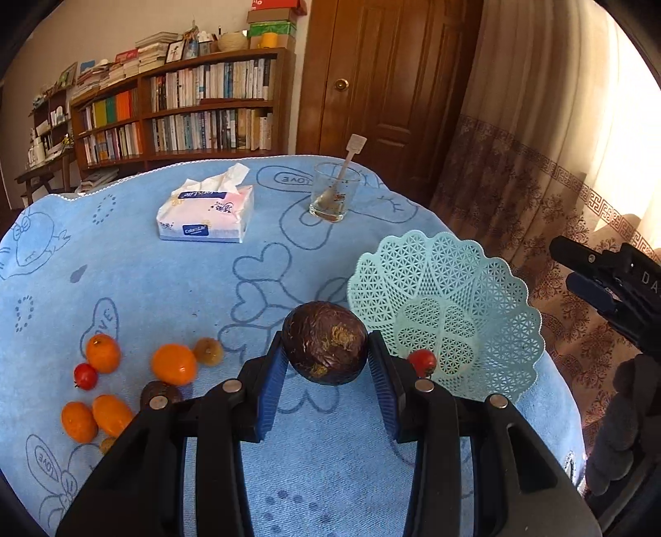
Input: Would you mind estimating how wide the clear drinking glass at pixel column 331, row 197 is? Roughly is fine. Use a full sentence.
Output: A grasp on the clear drinking glass at pixel column 331, row 197 requires a jaw opening of about 6 cm.
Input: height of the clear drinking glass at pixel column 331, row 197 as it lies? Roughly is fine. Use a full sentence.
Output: In this pose, the height of the clear drinking glass at pixel column 331, row 197 is 7 cm.
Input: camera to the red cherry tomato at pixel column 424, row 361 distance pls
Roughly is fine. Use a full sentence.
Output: The depth of the red cherry tomato at pixel column 424, row 361 is 21 cm.
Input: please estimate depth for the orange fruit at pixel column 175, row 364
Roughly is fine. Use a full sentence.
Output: From the viewpoint of this photo, the orange fruit at pixel column 175, row 364 is 17 cm away.
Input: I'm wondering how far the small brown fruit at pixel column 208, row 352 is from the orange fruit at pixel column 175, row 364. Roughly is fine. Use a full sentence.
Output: In the real scene, the orange fruit at pixel column 175, row 364 and the small brown fruit at pixel column 208, row 352 are separated by 3 cm, point to point.
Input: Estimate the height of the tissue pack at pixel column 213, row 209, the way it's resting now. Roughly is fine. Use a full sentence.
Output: As it sits, the tissue pack at pixel column 213, row 209 is 6 cm tall.
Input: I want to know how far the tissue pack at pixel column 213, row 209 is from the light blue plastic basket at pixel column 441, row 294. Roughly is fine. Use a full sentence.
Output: Going straight from the tissue pack at pixel column 213, row 209 to the light blue plastic basket at pixel column 441, row 294 covers 30 cm.
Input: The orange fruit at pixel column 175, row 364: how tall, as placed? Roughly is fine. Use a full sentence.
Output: As it sits, the orange fruit at pixel column 175, row 364 is 3 cm tall.
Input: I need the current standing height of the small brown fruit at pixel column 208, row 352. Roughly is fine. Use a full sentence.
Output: The small brown fruit at pixel column 208, row 352 stands 2 cm high.
